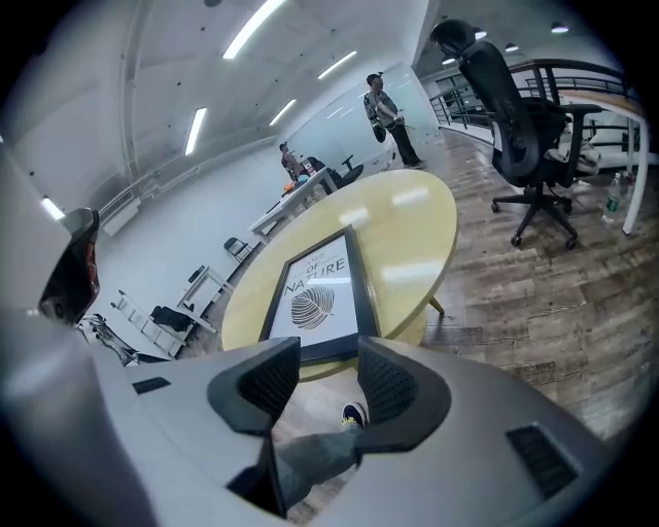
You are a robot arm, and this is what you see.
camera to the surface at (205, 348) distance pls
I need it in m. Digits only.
1.906
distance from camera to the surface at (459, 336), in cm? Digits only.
55.0
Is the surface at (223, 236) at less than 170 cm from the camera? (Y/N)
N.
